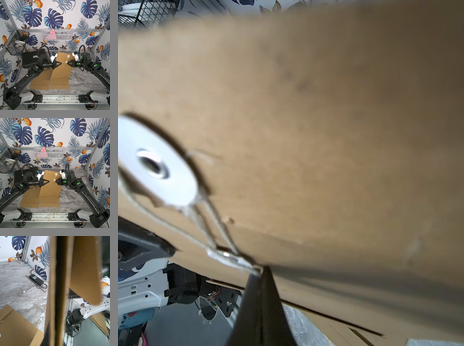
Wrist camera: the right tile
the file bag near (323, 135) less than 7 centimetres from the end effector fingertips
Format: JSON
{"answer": false}
